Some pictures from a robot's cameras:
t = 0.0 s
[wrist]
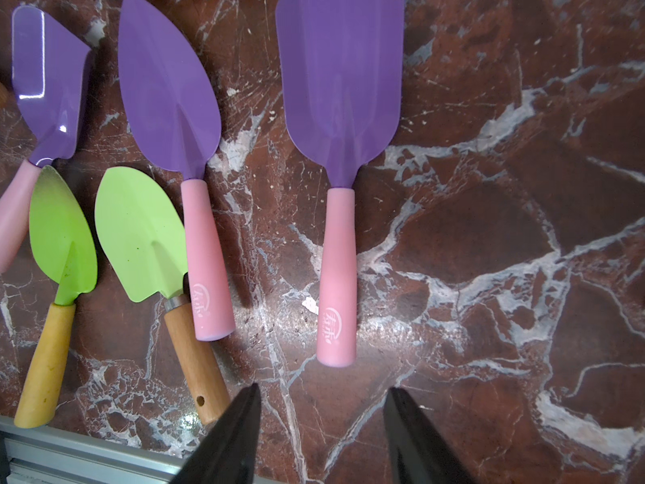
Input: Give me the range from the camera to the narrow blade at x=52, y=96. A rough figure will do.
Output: Looks like 210 millimetres.
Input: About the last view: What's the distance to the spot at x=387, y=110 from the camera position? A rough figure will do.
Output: It's 156 millimetres away.
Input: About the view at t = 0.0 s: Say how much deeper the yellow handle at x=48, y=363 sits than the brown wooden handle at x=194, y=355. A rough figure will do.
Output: The yellow handle at x=48, y=363 sits 36 millimetres further back.
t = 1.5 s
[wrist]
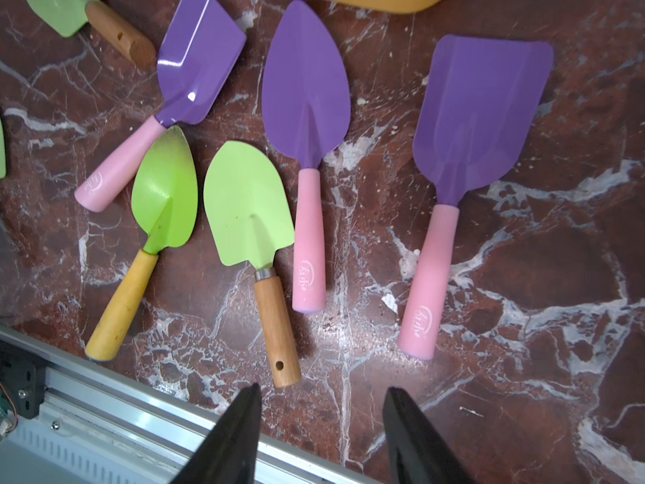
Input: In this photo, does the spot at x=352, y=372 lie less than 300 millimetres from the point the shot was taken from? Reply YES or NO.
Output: YES
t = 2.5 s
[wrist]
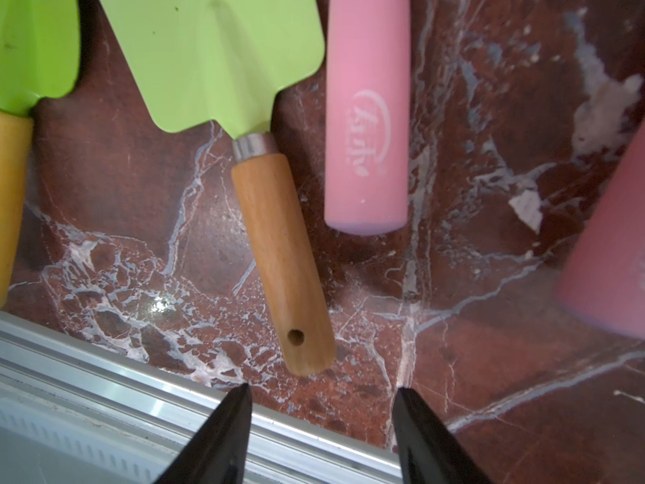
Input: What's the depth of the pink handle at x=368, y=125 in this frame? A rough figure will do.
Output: 72 millimetres from the camera.
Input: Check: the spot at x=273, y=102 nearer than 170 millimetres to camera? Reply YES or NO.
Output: YES
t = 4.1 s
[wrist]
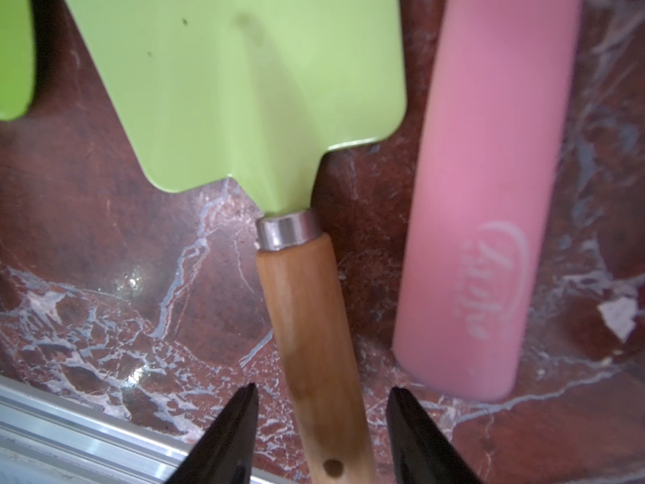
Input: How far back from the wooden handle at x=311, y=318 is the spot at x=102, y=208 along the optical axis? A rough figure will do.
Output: The spot at x=102, y=208 is 23 millimetres farther back.
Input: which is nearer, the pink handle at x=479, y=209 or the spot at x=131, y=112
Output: That would be the pink handle at x=479, y=209.
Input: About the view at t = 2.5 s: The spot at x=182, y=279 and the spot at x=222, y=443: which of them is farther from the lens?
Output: The spot at x=182, y=279, I'd say.
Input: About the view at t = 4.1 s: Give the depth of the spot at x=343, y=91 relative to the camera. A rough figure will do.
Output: Estimated at 66 millimetres.
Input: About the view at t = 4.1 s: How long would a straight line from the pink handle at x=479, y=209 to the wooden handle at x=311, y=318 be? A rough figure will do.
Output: My estimate is 47 millimetres.
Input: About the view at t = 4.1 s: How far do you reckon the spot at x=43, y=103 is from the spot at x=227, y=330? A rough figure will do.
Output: Close to 94 millimetres.
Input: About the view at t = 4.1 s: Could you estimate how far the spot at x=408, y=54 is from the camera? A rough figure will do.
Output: About 67 millimetres from the camera.
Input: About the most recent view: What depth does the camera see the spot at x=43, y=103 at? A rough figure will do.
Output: Estimated at 85 millimetres.
